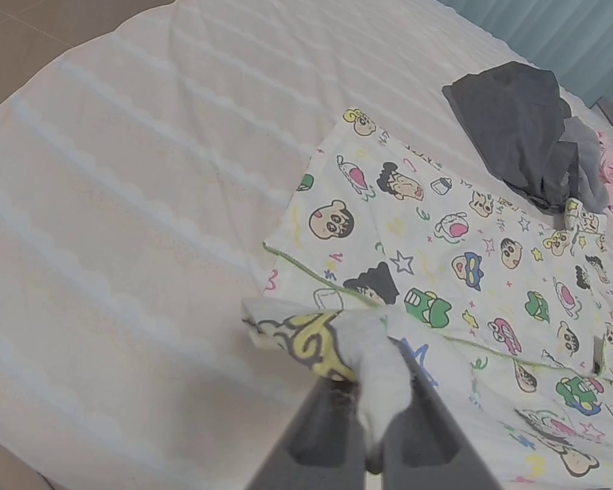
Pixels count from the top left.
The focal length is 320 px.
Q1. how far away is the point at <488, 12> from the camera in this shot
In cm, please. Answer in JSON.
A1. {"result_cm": 108.8}

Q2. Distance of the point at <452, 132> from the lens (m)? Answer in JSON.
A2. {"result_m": 0.467}

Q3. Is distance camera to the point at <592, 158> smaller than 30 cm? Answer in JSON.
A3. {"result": false}

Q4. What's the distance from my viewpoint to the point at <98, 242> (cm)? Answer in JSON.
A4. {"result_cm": 23.7}

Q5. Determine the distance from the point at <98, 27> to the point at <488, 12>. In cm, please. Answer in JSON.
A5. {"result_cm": 169.9}

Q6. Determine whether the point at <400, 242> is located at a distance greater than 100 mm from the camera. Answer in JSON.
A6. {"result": true}

